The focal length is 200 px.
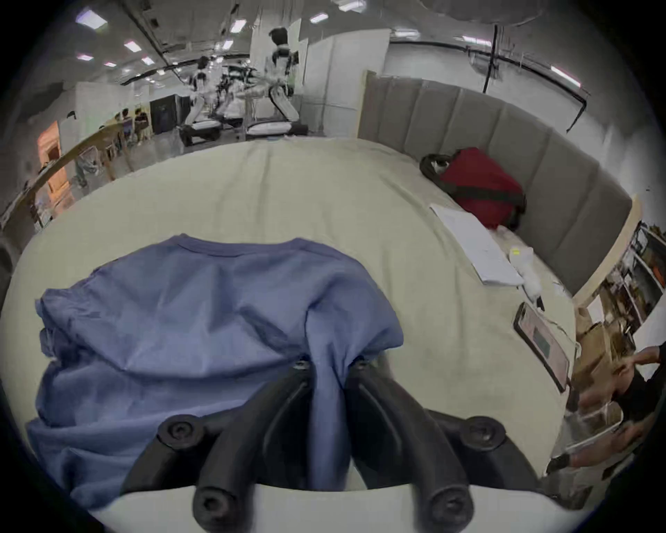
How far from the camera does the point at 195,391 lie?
0.091 meters

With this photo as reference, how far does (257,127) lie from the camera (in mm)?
1705

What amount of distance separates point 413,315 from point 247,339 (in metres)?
0.159

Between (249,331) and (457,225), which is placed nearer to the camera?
(249,331)

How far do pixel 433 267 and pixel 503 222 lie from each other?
375mm

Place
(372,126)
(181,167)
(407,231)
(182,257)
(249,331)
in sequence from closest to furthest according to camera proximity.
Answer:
(249,331) → (182,257) → (407,231) → (181,167) → (372,126)

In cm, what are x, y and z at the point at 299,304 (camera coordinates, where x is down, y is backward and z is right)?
(2.5, -12.9, -2.2)

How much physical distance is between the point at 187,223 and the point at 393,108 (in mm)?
850

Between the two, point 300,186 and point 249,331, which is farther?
point 300,186

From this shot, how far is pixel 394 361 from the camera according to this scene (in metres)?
0.146

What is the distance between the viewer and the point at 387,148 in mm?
713

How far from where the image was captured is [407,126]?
612 mm

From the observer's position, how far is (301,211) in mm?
295

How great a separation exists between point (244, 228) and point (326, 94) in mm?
3264

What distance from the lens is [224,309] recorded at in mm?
128

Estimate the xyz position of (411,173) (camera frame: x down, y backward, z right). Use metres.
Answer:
(-0.291, -0.537, 0.243)

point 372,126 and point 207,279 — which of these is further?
point 372,126

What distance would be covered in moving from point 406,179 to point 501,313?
413mm

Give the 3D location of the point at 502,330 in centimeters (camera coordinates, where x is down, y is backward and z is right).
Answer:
(8.4, -18.9, 22.3)

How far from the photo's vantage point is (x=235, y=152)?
1.718ft

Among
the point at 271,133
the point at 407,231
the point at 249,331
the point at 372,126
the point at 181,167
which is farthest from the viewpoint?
the point at 271,133

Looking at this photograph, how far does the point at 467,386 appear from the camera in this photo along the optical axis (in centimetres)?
14.0

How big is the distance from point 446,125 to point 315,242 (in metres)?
0.656
